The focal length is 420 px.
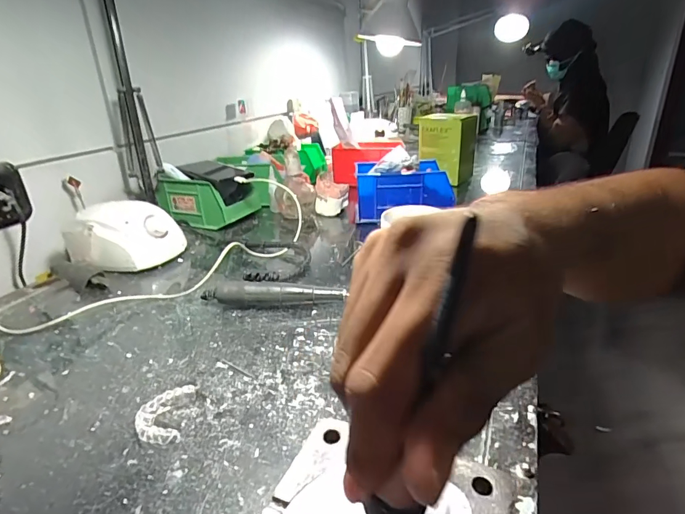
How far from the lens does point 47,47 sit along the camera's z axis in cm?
66.4

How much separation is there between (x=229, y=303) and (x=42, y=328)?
20.2 centimetres

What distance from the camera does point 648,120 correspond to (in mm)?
1998

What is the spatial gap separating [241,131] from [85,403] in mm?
793

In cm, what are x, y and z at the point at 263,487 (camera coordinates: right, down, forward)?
(-5.1, 14.8, 26.9)

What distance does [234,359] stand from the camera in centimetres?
39.5

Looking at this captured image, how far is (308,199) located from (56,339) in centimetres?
45.2

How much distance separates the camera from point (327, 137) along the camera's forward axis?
4.804 feet

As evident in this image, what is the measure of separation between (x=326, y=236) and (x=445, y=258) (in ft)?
2.187

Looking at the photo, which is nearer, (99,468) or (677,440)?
(99,468)

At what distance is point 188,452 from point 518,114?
2.024 metres

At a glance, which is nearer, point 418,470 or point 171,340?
point 418,470

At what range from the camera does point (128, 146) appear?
26.48 inches

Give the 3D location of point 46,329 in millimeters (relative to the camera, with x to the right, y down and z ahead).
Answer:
(-325, 79, 460)

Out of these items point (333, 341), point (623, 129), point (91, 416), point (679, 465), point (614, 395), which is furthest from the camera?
point (623, 129)

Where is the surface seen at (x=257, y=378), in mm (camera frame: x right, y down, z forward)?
(-75, 107, 369)

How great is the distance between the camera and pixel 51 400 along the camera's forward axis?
356 mm

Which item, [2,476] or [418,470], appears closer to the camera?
[418,470]

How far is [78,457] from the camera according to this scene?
299mm

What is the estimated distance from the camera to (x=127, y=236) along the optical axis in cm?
57.3

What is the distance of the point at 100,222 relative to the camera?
57.6cm

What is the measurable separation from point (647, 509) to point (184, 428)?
4.216ft

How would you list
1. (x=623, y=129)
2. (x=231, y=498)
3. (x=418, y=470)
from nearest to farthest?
(x=418, y=470)
(x=231, y=498)
(x=623, y=129)
